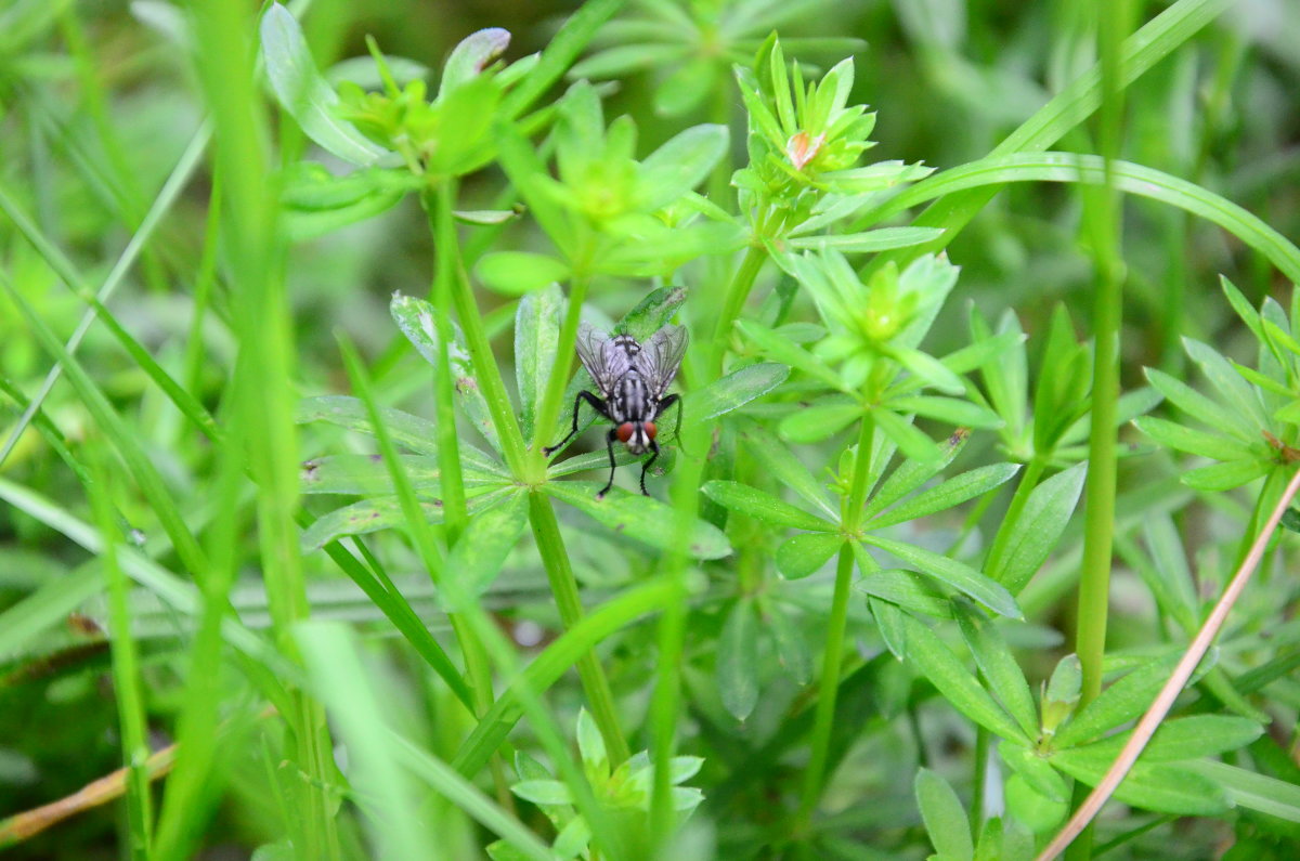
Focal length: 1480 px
i need the depth for the green leaf located at (x=381, y=517)
(Unit: centimetres) Reply in plain English.
Answer: Roughly 10cm from the viewpoint.
The fly or the pointed leaf located at (x=639, y=518), which one's closer? Reply in plain English.
Answer: I'd say the pointed leaf.
Give the depth of pixel (x=407, y=129) relative to the camera. (Unit: centimetres) Reply in plain English.
Answer: Depth: 10cm.
